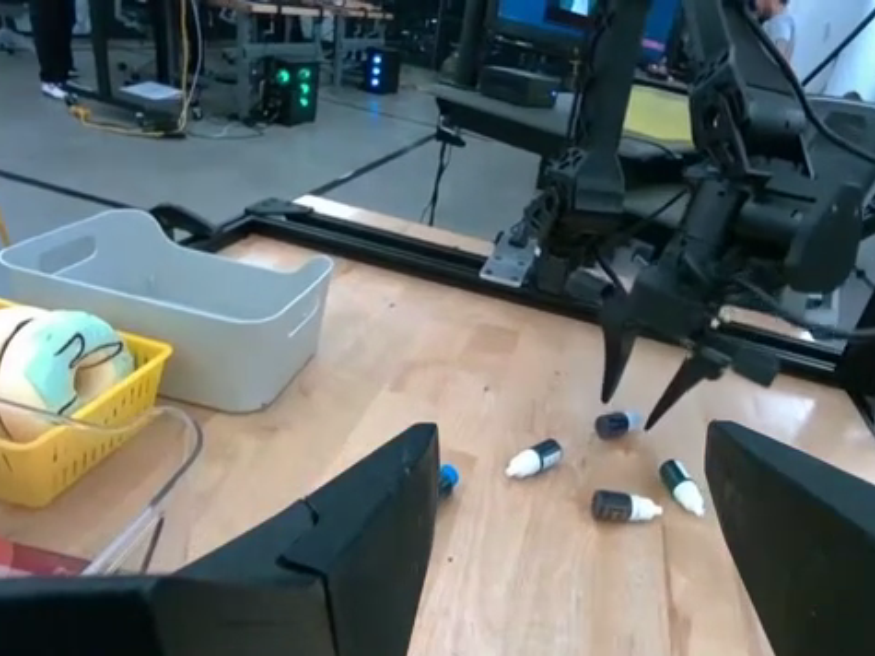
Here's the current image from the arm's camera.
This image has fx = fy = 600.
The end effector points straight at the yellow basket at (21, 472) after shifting 0.27 metres to the left and 0.12 metres down.
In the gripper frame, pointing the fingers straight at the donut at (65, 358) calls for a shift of 0.26 metres to the left and 0.07 metres down.
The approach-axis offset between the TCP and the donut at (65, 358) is 0.21 metres.
